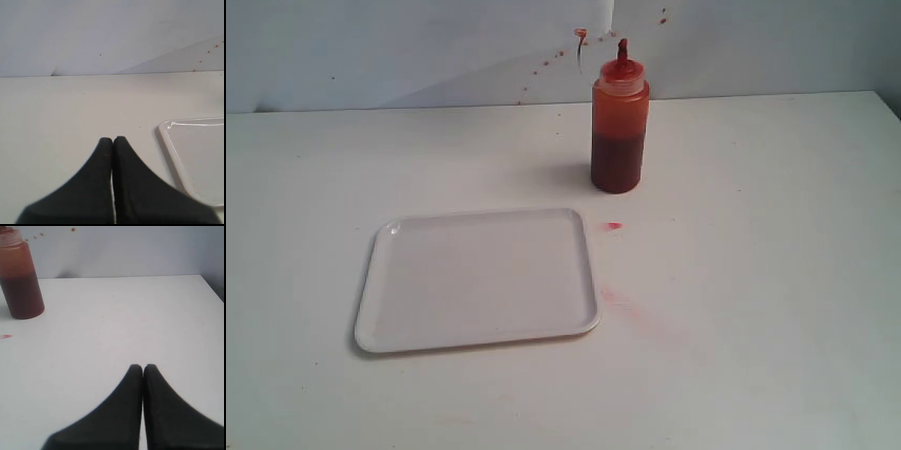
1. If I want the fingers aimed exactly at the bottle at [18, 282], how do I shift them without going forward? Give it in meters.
Left by 0.236 m, then up by 0.000 m
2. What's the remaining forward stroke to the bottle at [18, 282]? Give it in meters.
0.364 m
